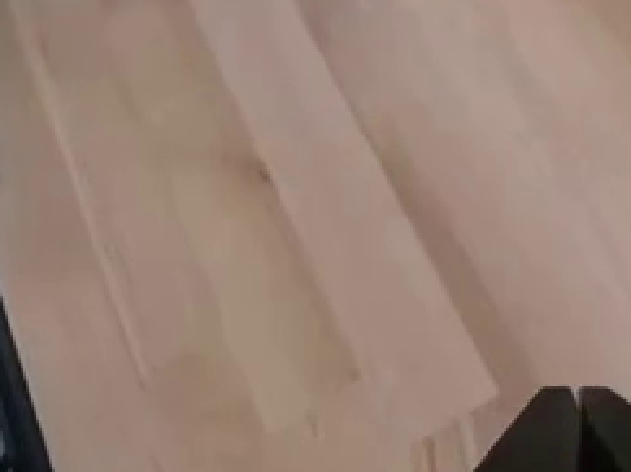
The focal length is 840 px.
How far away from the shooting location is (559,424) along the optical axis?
8.8 centimetres

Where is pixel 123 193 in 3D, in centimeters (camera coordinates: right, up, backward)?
(-8.6, 1.9, -42.1)

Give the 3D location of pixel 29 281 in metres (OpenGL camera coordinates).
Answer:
(-0.131, -0.022, -0.435)

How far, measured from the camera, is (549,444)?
8.2 cm

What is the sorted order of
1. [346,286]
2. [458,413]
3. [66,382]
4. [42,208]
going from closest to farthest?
[458,413] → [346,286] → [66,382] → [42,208]

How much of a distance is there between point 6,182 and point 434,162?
23.1 centimetres

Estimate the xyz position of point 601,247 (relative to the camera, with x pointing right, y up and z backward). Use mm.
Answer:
(105, -4, -297)

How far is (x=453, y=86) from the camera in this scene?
1.139ft

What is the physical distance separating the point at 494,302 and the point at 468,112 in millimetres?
81

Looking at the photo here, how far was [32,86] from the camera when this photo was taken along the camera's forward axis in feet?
1.549

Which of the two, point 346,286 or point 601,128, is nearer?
point 601,128

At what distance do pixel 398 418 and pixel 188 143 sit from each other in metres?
0.168

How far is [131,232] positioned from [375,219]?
124mm

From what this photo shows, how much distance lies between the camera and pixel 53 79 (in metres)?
0.466

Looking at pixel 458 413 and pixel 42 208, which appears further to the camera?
pixel 42 208

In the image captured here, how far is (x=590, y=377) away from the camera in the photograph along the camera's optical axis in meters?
0.286

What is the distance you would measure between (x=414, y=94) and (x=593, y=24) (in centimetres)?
7.9

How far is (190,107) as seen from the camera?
1.362 ft

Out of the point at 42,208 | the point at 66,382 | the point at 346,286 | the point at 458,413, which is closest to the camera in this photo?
the point at 458,413

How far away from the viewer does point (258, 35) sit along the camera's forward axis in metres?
0.407

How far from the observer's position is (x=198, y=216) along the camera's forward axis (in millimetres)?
395

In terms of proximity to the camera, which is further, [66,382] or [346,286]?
[66,382]
